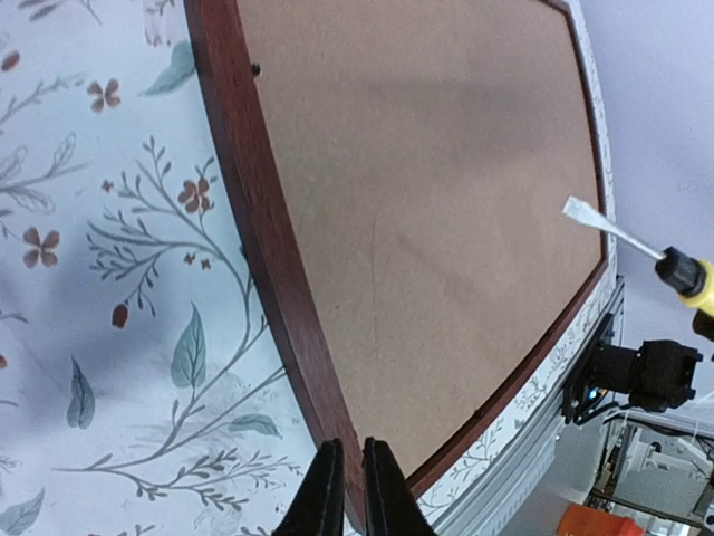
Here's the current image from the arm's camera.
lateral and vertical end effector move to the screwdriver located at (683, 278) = right: 12 cm, up: 4 cm
